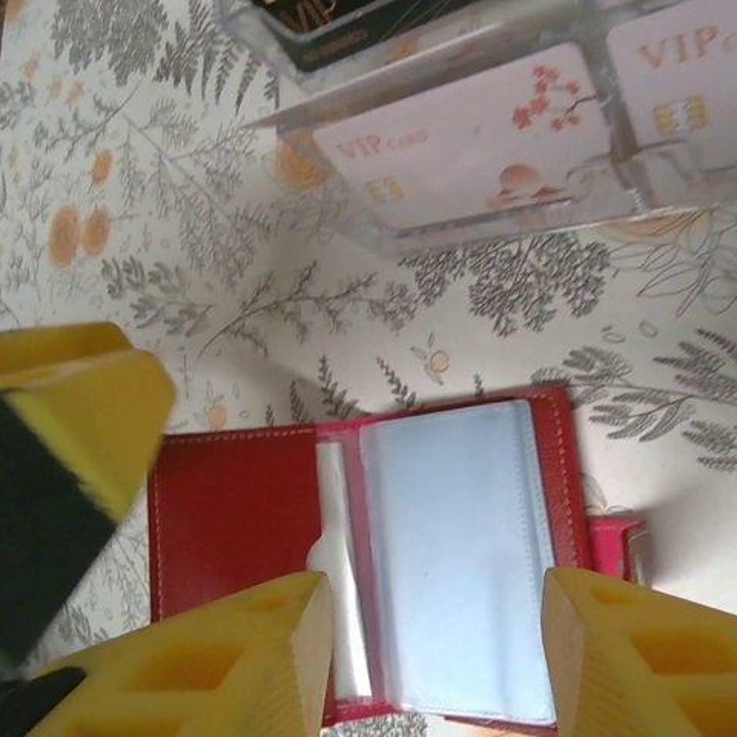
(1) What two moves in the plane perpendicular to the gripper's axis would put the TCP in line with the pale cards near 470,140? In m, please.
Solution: right 0.011 metres, then up 0.058 metres
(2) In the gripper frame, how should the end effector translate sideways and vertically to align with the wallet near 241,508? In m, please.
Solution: left 0.065 metres, then down 0.059 metres
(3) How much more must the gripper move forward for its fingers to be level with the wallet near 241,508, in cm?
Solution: approximately 9.7 centimetres
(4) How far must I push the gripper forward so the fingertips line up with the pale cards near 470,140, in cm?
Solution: approximately 11.0 centimetres
